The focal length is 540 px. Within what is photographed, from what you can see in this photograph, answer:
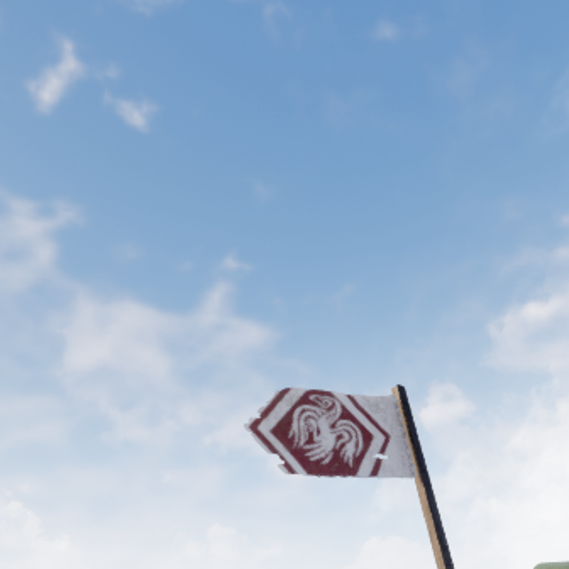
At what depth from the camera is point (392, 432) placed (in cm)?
882

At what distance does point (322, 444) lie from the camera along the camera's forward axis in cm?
813

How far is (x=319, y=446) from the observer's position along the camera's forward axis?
809cm

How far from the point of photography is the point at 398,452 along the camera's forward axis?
8622 mm

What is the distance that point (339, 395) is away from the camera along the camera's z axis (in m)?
8.85

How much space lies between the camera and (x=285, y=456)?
25.4ft
